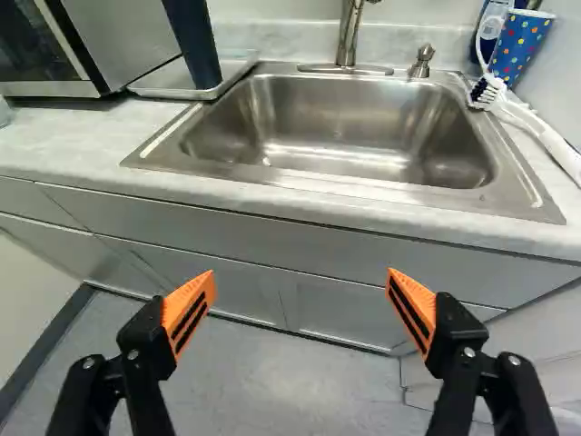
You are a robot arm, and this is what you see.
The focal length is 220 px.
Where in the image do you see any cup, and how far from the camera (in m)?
(192,45), 0.460 metres
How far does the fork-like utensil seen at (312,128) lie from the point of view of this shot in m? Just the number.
fork-like utensil not visible
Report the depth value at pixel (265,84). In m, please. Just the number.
0.611
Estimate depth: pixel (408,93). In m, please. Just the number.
0.554
